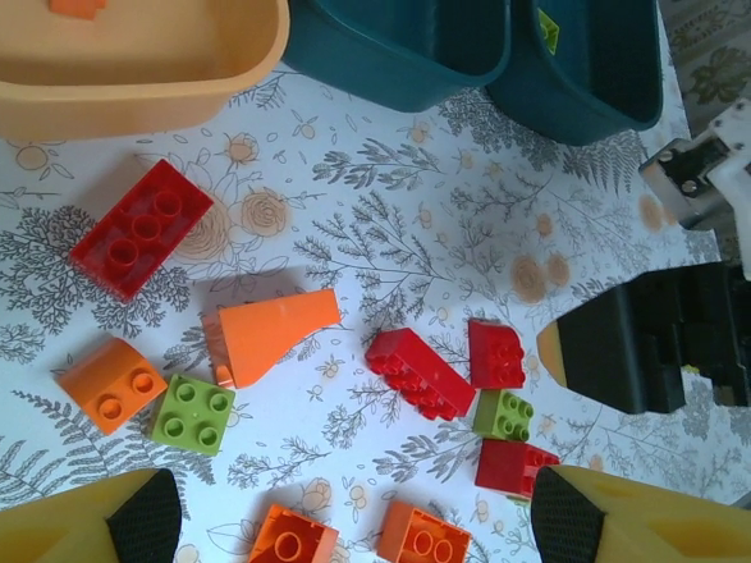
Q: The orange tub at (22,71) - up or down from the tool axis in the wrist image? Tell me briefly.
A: Direction: up.
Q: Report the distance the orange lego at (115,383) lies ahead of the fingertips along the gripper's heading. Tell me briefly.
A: Close to 4.0 inches.
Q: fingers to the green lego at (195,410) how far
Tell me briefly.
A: 6.1 inches away.
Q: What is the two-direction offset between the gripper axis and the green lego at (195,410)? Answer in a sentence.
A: It's 2.8 inches left and 2.8 inches down.
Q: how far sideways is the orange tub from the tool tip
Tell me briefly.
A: From here, 6.0 inches left.
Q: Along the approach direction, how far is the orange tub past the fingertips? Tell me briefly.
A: 7.3 inches from the fingertips.
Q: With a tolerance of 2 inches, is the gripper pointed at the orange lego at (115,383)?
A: No.
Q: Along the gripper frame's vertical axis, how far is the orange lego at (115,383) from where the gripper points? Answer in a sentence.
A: Move the gripper 1.8 inches down.
